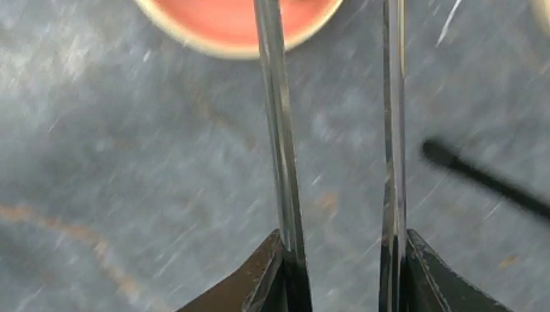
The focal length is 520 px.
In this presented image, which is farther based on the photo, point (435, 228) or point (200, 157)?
point (435, 228)

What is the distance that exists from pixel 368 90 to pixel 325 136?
4.1 centimetres

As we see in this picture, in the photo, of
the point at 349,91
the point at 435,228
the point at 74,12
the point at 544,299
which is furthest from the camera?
the point at 544,299

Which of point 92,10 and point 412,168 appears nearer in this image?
point 92,10

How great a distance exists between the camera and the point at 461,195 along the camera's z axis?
0.380 meters

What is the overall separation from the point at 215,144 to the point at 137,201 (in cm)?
6.2

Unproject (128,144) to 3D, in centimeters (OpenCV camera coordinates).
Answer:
(-8.6, -0.6, 33.0)

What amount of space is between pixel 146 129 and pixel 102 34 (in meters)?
0.058

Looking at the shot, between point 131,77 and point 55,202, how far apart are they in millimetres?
93

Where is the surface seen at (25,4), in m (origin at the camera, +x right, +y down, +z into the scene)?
(-0.127, -0.078, 0.293)

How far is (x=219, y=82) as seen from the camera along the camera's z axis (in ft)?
1.056

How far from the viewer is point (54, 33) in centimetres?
29.9

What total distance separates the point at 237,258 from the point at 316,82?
138 millimetres

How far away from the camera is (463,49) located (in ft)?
1.095

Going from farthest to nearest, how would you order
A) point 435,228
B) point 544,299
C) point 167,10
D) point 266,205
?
1. point 544,299
2. point 435,228
3. point 266,205
4. point 167,10

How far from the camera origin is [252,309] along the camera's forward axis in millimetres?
89

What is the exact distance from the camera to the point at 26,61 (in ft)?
0.996

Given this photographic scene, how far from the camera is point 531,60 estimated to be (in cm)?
34.4

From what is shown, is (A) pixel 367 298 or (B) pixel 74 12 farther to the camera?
(A) pixel 367 298

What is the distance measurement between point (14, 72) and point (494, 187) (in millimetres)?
285

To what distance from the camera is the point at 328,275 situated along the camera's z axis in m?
0.392

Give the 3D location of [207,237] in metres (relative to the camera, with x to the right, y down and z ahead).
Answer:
(-0.044, 0.056, 0.363)

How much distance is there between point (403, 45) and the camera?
1.067ft
